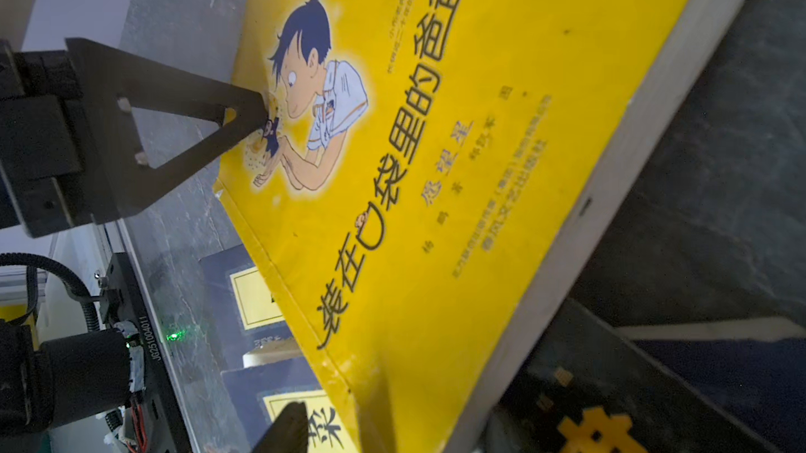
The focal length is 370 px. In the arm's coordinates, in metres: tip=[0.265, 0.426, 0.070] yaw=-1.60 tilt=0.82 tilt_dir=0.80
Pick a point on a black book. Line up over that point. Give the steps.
Black book: pixel (664, 437)
Spot straight below the gripper: (399, 416)
Gap right in the image ≈ 0.056 m
Gap up in the image ≈ 0.006 m (as if seen from straight overhead; perspective puts the point's pixel below the landing spot)
Image right, in the arm's axes = (cos(yaw), sin(yaw)) = (cos(-1.60), sin(-1.60)) = (-0.029, -1.000)
Image up, in the arm's axes = (-sin(yaw), cos(yaw)) = (1.000, -0.029)
Move = gap right · image right + gap up · image up = 0.056 · (-0.029, -1.000) + 0.006 · (1.000, -0.029) = (0.004, -0.056) m
Target = tip + move = (0.265, 0.426) + (0.004, -0.056) = (0.269, 0.370) m
Length of the move = √(0.004² + (-0.056)²) = 0.056 m
Already lined up (within 0.02 m)? 0.056 ≥ 0.02, so no
